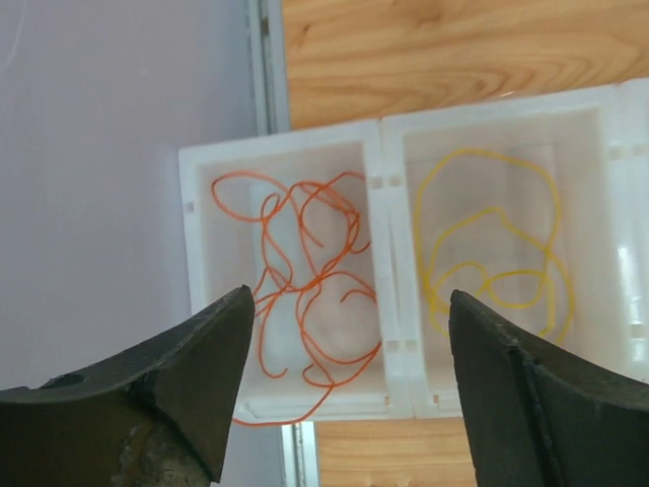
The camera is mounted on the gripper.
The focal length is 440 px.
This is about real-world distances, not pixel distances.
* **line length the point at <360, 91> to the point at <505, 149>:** 111 millimetres
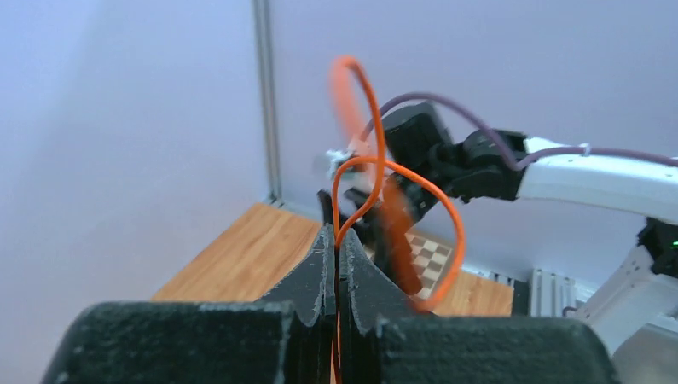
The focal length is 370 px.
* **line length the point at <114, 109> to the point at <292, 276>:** 628 millimetres
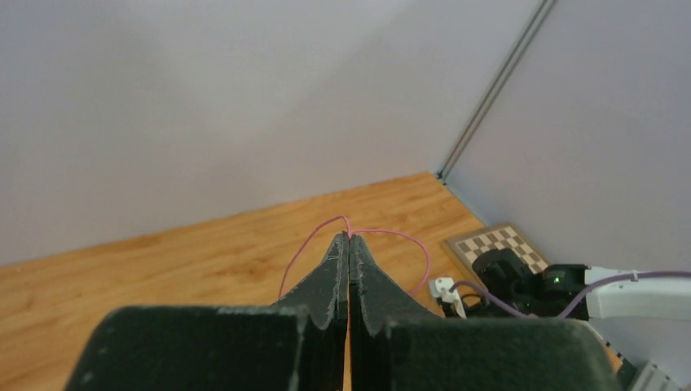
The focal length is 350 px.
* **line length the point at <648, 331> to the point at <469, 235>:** 463 millimetres
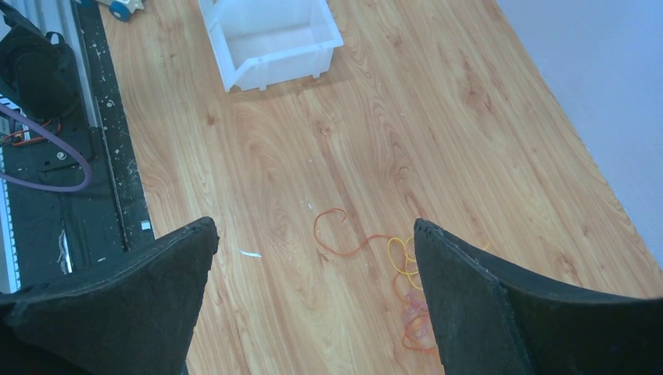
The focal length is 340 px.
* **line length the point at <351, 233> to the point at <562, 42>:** 486 millimetres
